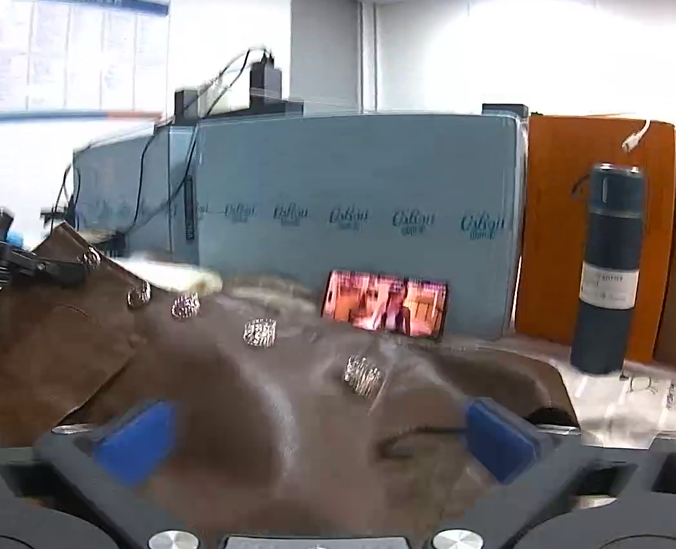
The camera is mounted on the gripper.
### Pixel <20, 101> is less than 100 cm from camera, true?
No

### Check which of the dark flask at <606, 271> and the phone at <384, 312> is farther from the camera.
The phone lies farther out.

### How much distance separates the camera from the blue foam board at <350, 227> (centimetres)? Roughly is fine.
Estimated at 61 cm.

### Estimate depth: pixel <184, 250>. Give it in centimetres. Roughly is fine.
Close to 78 cm.

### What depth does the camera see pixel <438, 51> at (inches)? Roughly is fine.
148 in or so.

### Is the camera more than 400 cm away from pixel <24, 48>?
No

